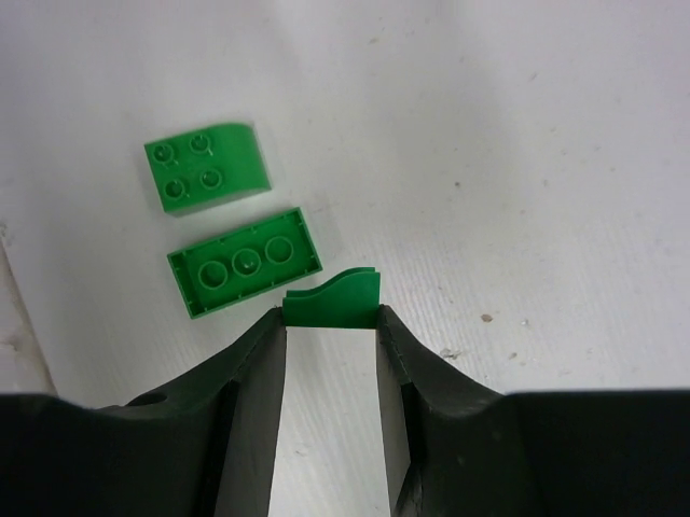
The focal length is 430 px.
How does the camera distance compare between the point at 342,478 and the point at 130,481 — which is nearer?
the point at 130,481

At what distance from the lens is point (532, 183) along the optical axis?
223mm

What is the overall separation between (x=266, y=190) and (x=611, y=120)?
0.620ft

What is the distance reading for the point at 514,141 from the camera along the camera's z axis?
0.729ft

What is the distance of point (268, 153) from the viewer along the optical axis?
0.682ft

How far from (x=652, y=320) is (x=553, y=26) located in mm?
168

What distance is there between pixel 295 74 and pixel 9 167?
140mm

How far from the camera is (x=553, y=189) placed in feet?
0.735

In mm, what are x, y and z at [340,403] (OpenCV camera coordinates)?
(-4, 70, 209)

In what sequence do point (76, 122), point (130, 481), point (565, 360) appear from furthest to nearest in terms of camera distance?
point (565, 360) > point (76, 122) > point (130, 481)

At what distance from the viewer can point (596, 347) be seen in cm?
22.5

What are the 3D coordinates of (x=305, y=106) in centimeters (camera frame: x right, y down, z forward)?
(-2.1, -7.7, 21.0)

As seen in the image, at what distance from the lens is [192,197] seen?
185 mm

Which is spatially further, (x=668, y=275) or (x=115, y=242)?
(x=668, y=275)

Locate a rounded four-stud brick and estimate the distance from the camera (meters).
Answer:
(206,166), 0.186 meters

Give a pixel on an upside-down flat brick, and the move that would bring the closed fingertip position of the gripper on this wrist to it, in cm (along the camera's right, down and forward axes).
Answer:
[245,263], offset (-4.2, -1.8, 4.7)

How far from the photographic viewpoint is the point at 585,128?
0.745 feet

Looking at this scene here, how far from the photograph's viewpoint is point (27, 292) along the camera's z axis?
0.194 m

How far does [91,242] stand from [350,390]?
0.142 metres

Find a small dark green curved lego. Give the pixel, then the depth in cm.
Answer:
(333, 298), 13.6 cm
